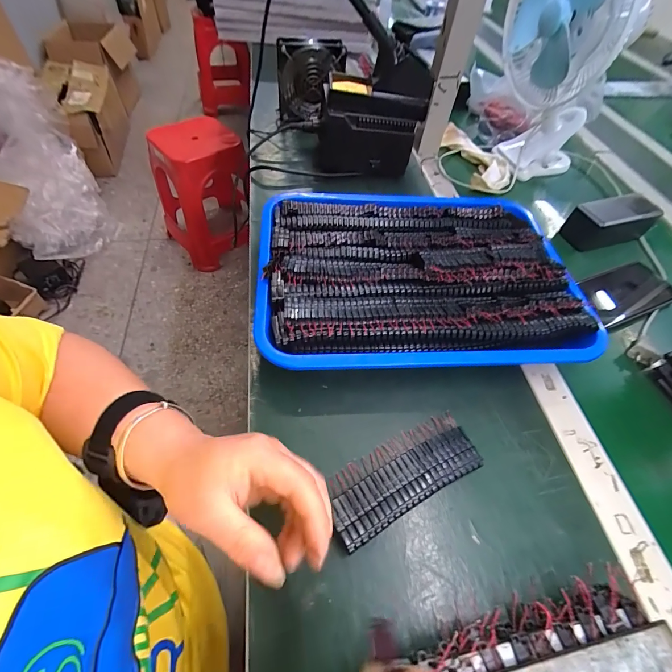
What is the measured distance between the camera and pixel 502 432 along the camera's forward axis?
33.2 cm

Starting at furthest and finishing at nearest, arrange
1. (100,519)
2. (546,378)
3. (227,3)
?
1. (227,3)
2. (546,378)
3. (100,519)

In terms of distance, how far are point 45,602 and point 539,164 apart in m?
0.83

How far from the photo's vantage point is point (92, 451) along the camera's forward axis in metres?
0.26

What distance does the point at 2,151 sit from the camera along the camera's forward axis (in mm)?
1475

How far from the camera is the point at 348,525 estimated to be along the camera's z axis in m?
0.26

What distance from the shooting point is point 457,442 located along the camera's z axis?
0.31 metres

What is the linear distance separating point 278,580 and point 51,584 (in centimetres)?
12.7

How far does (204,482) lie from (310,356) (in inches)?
5.44

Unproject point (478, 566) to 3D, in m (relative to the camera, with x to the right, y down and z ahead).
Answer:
(0.112, 0.181, 0.266)

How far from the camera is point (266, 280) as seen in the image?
0.35 meters

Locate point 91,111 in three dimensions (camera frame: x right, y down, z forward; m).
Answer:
(-1.338, -1.232, 1.856)

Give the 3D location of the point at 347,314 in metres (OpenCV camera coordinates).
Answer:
(0.010, -0.020, 0.320)

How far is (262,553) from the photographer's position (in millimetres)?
188

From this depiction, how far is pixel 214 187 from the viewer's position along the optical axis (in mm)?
1689

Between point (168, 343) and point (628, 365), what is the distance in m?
1.31

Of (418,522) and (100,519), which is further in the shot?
(418,522)

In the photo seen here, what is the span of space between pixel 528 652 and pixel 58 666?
0.876 feet

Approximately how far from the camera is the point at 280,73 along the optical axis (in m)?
0.62

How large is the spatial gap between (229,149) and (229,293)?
54.7 centimetres

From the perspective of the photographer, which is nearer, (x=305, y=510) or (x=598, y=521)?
(x=305, y=510)

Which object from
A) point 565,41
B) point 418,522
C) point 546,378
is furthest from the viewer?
point 565,41

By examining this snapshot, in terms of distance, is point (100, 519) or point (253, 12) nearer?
point (100, 519)
